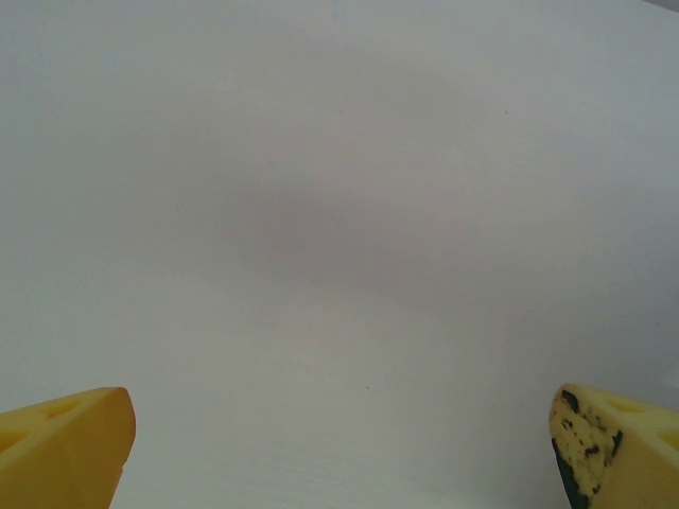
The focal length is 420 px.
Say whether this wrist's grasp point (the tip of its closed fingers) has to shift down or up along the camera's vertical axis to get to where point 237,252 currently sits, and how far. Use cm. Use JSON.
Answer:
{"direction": "up", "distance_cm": 3.6}

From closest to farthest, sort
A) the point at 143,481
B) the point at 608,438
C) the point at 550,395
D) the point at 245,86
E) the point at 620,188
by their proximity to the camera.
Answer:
1. the point at 608,438
2. the point at 143,481
3. the point at 550,395
4. the point at 245,86
5. the point at 620,188

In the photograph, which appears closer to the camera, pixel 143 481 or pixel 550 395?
pixel 143 481

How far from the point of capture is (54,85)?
26.5cm

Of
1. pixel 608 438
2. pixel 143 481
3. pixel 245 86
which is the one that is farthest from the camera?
pixel 245 86

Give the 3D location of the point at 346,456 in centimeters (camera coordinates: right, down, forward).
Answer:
(0.6, 11.1, 22.7)

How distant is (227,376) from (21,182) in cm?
16.7

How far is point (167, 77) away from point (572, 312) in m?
0.318

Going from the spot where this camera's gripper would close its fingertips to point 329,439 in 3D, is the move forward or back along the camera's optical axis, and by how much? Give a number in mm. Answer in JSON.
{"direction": "forward", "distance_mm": 135}

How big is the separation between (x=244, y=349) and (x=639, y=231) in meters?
0.300

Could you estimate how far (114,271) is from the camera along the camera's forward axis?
23.6 centimetres

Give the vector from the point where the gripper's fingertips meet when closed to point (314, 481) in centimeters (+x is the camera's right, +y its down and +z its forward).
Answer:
(-1.3, 8.7, 12.7)

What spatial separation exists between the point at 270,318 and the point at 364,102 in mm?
171

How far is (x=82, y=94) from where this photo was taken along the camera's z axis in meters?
0.266

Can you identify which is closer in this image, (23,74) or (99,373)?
(99,373)

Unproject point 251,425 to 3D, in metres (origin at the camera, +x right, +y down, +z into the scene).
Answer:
(-0.045, 0.092, 0.224)

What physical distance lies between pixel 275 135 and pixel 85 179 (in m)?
0.120

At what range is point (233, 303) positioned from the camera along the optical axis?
24.2 centimetres

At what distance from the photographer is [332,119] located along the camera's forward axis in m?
0.294

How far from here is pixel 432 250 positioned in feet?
0.904

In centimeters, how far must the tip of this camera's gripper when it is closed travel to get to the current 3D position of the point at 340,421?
15.1

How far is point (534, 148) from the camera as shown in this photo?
318mm

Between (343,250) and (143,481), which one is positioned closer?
(143,481)

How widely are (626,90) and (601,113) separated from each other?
4.3 cm

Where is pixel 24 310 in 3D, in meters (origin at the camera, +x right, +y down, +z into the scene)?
(-0.167, 0.030, 0.221)

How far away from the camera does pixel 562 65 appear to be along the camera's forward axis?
13.90 inches

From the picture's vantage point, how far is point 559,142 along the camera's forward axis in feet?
1.067
